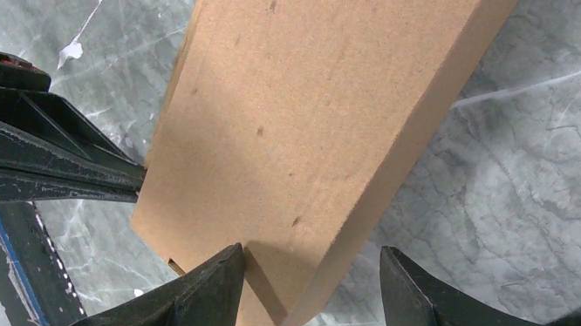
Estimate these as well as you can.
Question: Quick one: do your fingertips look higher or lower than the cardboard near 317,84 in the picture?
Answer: lower

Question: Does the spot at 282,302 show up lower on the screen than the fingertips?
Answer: yes

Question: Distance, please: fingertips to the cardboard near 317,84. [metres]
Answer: 0.064 m

